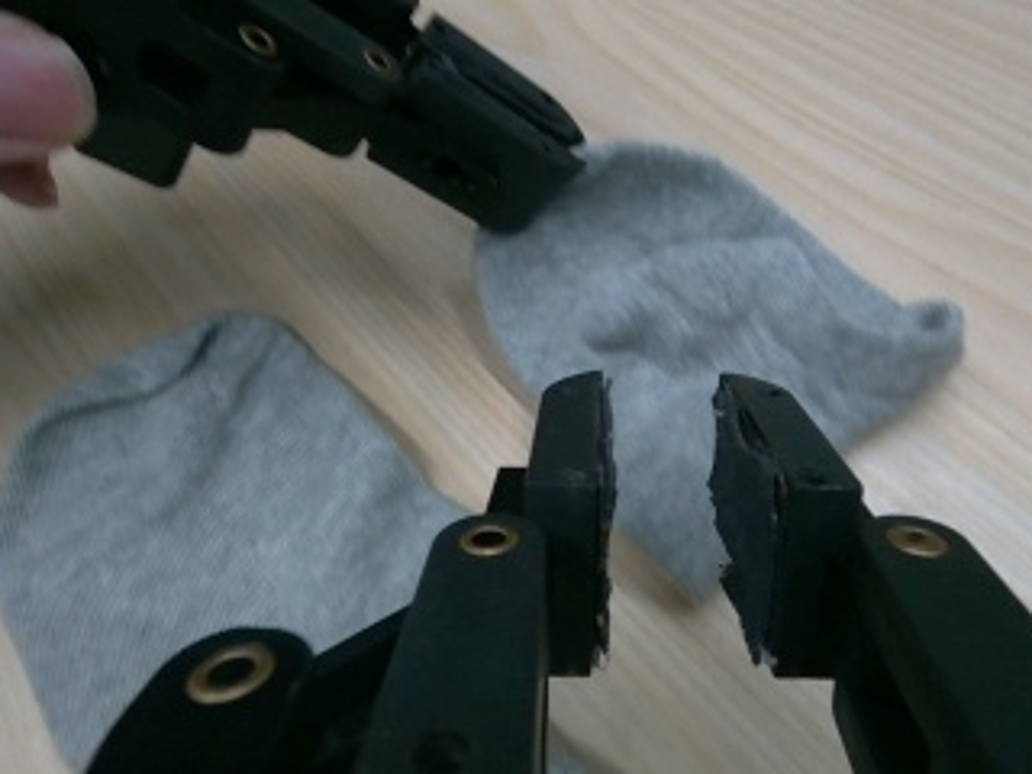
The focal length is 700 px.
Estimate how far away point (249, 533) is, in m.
0.14
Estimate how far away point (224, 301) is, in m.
0.18
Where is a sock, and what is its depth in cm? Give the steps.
Position in the image: (217, 504)
Edge pixels: (5, 609), (376, 428)
Size in pixels = √((376 - 5)² + (609 - 428)²) = 413 px
Physical size ≈ 7.9 cm
Depth = focal length · physical size / size in pixels = 700 · 7.9 / 413 = 13.4 cm
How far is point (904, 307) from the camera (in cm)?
14.4
